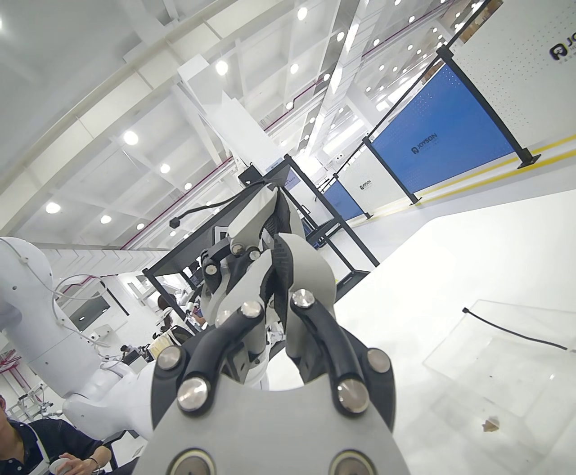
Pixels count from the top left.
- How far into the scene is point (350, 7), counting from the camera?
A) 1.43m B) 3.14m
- B)
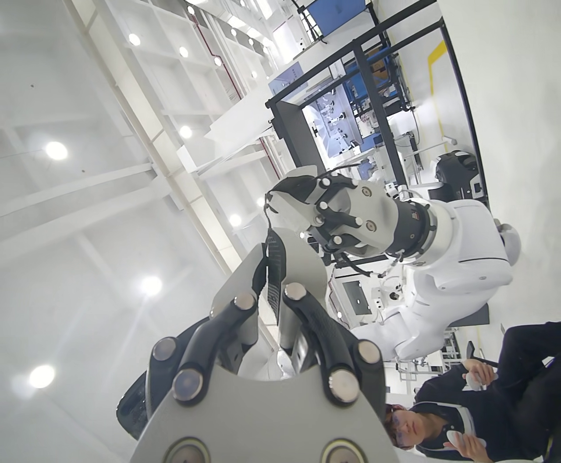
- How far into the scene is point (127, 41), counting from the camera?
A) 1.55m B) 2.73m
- B)
